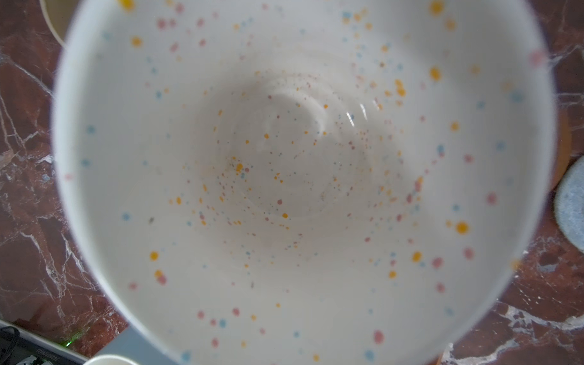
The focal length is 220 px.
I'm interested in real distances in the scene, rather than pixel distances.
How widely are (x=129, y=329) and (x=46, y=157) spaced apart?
24.3 centimetres

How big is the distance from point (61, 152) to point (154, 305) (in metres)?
0.04

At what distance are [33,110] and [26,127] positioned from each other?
2.4 centimetres

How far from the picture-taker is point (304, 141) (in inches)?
4.67

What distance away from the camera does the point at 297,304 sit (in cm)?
6.7

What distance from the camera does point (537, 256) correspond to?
0.757ft

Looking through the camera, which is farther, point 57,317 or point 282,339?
point 57,317

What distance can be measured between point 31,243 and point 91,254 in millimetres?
396

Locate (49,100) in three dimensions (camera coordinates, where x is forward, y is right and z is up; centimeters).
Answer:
(26.0, -30.6, 9.7)

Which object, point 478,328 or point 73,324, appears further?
point 73,324

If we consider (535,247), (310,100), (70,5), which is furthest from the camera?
(535,247)

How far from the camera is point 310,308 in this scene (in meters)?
0.07

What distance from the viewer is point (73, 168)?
0.04m

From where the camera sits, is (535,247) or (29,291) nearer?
(535,247)

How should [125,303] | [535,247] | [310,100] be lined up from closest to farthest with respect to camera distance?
[125,303], [310,100], [535,247]

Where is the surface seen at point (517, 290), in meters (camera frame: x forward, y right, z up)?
(0.234, 0.235, -0.105)

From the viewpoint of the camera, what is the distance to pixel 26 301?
0.28 metres

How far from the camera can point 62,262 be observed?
10.82 inches

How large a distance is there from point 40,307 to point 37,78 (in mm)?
288

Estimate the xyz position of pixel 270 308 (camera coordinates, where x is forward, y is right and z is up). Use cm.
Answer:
(6.4, -0.7, -3.5)

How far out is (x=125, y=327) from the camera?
274mm

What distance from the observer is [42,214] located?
27.2cm
